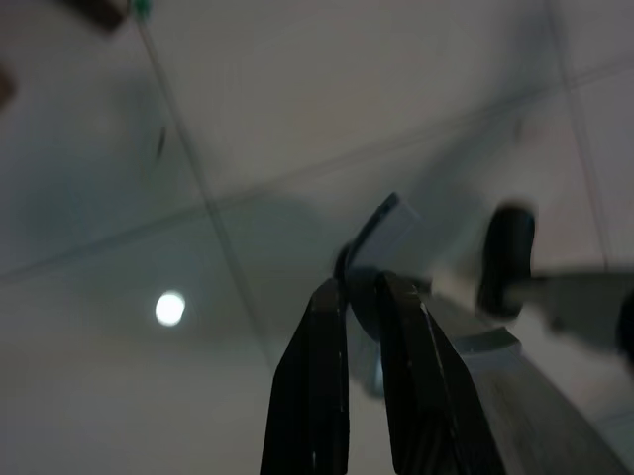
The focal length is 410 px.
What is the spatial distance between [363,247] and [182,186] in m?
0.537

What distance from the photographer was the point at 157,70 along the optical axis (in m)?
0.569

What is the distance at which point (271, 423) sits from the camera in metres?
0.070

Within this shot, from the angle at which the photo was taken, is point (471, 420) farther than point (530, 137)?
No

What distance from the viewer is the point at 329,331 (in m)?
0.081

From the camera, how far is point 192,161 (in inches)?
23.34

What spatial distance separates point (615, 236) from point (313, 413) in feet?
2.575

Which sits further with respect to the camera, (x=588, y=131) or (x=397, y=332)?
(x=588, y=131)

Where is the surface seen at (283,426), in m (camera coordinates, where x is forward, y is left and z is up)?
(0.067, 0.006, -0.032)

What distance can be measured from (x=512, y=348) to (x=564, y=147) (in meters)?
0.582

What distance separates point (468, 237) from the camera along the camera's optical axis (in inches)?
25.67

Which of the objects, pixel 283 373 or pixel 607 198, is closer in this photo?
pixel 283 373

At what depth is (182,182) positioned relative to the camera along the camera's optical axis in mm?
595

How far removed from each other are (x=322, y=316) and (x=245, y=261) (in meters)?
0.540

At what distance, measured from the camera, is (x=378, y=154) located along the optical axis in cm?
61.2

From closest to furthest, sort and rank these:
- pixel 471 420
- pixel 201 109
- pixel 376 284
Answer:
pixel 471 420 → pixel 376 284 → pixel 201 109

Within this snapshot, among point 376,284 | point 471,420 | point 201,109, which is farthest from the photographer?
point 201,109

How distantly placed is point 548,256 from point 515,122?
0.749 feet

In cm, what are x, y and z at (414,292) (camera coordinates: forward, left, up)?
(9.6, -2.3, -1.3)

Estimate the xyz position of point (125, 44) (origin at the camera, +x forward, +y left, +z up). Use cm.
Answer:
(55.8, 27.1, 27.0)

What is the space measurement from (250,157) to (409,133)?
24.5cm

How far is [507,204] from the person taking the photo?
65.0 centimetres

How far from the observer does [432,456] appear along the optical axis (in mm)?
64
